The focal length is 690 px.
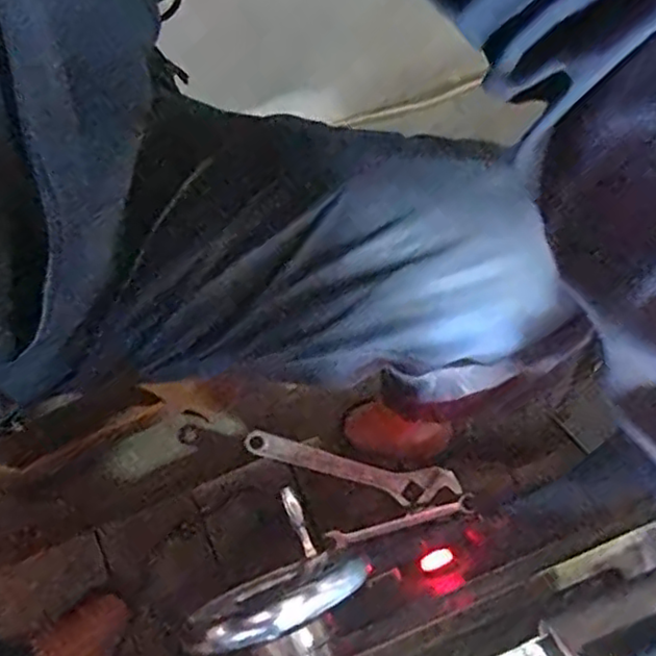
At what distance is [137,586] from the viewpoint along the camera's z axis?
2.899ft

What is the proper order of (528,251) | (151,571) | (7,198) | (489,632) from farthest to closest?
(151,571), (489,632), (528,251), (7,198)

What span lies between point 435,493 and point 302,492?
0.596 ft

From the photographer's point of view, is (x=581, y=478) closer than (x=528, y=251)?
No

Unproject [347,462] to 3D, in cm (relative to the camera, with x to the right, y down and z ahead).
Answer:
(2.6, 18.4, 94.0)

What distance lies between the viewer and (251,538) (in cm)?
93.0

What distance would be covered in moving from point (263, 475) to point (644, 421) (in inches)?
30.79

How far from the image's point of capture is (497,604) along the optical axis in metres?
0.51

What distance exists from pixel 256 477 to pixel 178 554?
0.14m

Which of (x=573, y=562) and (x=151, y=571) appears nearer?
(x=573, y=562)

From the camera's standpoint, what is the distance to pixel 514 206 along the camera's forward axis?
0.41 meters

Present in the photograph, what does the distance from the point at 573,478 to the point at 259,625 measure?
47.1 cm

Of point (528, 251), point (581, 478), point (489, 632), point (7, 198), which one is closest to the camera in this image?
point (7, 198)

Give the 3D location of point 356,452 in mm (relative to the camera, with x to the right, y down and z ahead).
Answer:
(39, 170, 944)

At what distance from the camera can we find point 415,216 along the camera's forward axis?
43.7 centimetres

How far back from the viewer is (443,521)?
0.90 metres

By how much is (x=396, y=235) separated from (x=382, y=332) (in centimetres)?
6.8

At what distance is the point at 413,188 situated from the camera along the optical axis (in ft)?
1.42

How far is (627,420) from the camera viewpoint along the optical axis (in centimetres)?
22.9

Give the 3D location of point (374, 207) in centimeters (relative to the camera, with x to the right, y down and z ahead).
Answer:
(3.0, -7.8, 44.9)

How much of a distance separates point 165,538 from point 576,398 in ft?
1.86

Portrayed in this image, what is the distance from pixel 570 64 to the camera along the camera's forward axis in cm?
23.2

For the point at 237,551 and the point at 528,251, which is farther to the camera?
the point at 237,551
